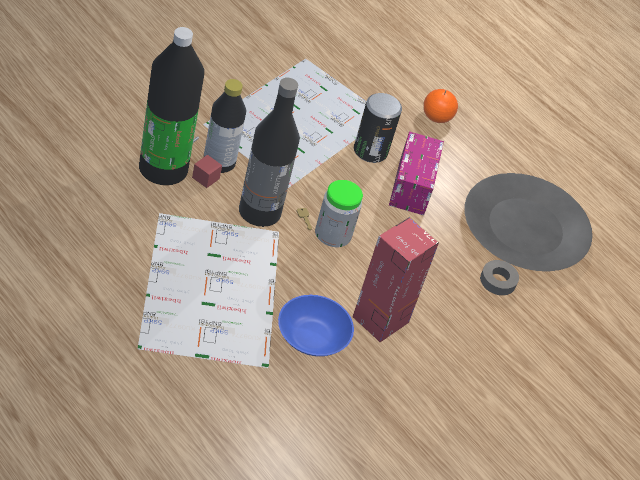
Tell me the distance from the viewpoint to the spot at x=399, y=310.
a. 227cm
b. 357cm
Answer:
a. 227cm
Tell me the distance from the viewpoint to the box at x=416, y=173.
a. 249cm
b. 470cm
c. 70cm
d. 132cm
Answer:
a. 249cm
Tell me the distance from the viewpoint to the bottle at x=171, y=111.
a. 232cm
b. 108cm
c. 50cm
Answer:
a. 232cm
Tell me the distance from the viewpoint to the plate at x=528, y=222.
a. 256cm
b. 443cm
Answer:
a. 256cm
Tell me the distance from the viewpoint to the spot at x=254, y=186.
a. 237cm
b. 121cm
c. 31cm
d. 62cm
Answer:
a. 237cm
